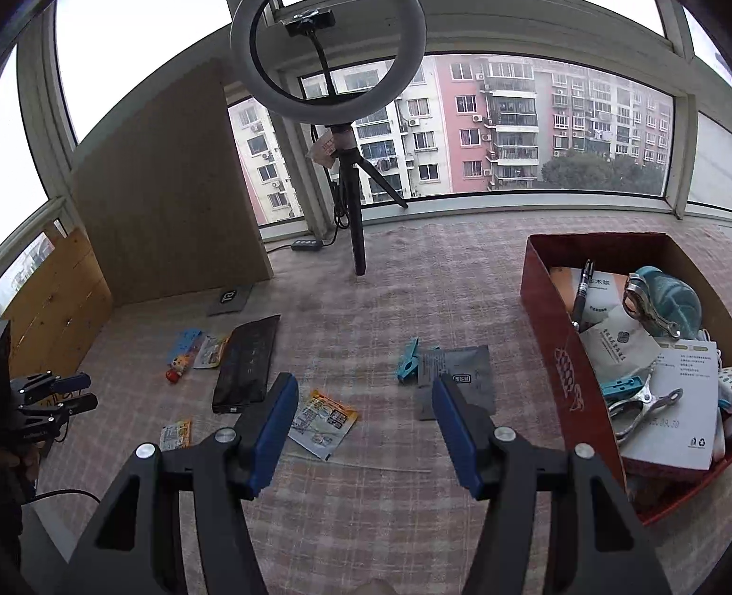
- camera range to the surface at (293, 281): 0.47 m
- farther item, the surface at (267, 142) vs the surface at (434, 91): the surface at (267, 142)
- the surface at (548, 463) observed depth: 0.06 m
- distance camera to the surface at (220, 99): 0.34 m
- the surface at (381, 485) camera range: 0.21 m
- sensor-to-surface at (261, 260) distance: 0.47 m
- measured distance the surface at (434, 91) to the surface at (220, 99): 0.36 m
